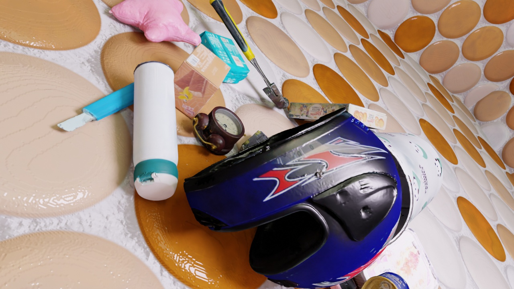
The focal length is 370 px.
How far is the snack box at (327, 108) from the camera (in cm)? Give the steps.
Edges: (288, 107), (386, 119)
Actual size across the line of sight ~ 25.5 cm
Apparent size = sqrt((386 - 288)**2 + (119 - 107)**2) = 99 px
Depth = focal length * actual size / apparent size = 370 * 25.5 / 99 = 95.3 cm
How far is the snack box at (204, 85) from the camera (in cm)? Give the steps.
Edges: (219, 57), (176, 108)
Actual size across the line of sight ~ 12.7 cm
Apparent size = sqrt((219 - 176)**2 + (108 - 57)**2) = 67 px
Depth = focal length * actual size / apparent size = 370 * 12.7 / 67 = 70.1 cm
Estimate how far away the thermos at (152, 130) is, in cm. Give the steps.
Edges: (155, 61), (155, 200)
Actual size across the line of sight ~ 21.7 cm
Apparent size = 200 - 61 = 139 px
Depth = focal length * actual size / apparent size = 370 * 21.7 / 139 = 57.8 cm
